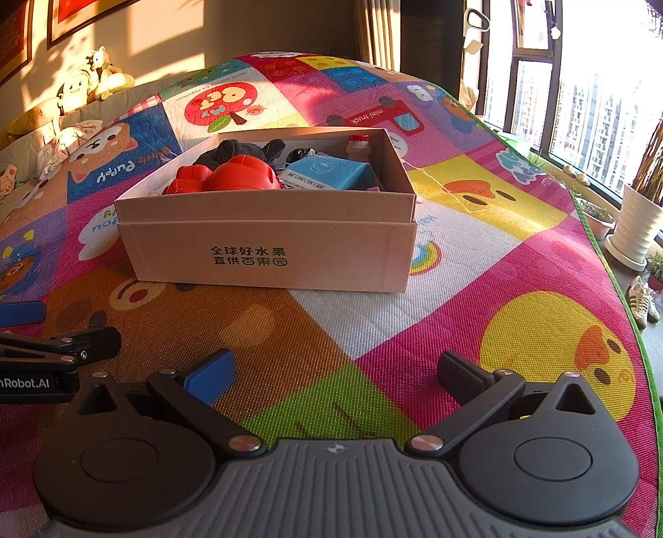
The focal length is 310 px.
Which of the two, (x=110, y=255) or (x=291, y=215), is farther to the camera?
(x=110, y=255)

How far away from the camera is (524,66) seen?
2081 millimetres

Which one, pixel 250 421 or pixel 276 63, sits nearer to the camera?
pixel 250 421

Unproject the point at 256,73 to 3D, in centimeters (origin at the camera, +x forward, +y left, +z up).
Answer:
(48.7, 15.3, 39.8)

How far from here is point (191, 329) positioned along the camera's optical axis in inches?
6.72

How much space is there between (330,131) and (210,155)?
143mm

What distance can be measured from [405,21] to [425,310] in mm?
1141

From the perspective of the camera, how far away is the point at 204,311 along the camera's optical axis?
0.18m

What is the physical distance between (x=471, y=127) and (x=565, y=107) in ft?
8.25

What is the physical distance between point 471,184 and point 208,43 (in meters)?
1.38

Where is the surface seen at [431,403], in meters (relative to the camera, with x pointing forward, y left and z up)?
(0.134, -0.046, -0.059)

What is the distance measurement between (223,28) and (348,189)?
1402 millimetres

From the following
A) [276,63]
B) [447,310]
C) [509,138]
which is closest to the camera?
[447,310]

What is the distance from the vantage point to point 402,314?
182 millimetres

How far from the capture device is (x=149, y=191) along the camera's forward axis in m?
0.20

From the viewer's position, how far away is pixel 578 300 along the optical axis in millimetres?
184

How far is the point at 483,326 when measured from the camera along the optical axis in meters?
0.17

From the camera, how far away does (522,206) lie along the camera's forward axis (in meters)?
0.34

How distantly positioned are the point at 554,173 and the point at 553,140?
50.5cm

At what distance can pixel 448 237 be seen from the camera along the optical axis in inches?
9.82

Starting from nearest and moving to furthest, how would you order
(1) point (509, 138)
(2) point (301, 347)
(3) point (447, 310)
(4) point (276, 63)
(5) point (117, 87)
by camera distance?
(2) point (301, 347)
(3) point (447, 310)
(4) point (276, 63)
(5) point (117, 87)
(1) point (509, 138)

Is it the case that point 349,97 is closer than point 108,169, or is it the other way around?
point 108,169

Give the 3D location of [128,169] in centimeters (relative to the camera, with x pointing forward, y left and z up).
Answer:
(35.9, 30.4, 16.1)
